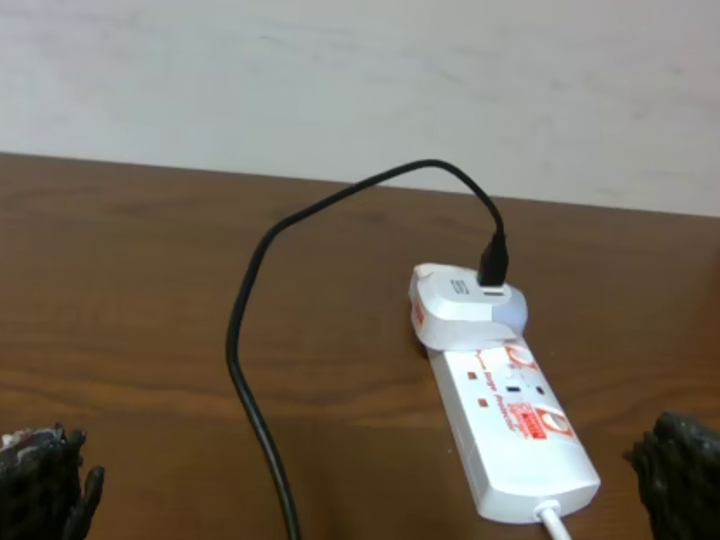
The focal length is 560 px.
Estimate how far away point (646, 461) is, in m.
0.086
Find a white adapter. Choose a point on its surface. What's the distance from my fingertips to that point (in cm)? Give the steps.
Where the fingertips would meet: at (346, 475), depth: about 9.5 cm
White adapter: at (532, 473), depth: about 28.0 cm
Ahead = object depth - fingertip depth = 28.0 - 9.5 = 18.5 cm
Right of the fingertips: about 9.2 cm
Down from the fingertips: about 6.7 cm
Total distance = sqrt(ahead^2 + right^2 + down^2) = sqrt(18.5^2 + 9.2^2 + 6.7^2) = 21.7 cm
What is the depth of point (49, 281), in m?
0.409
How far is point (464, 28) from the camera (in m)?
0.553
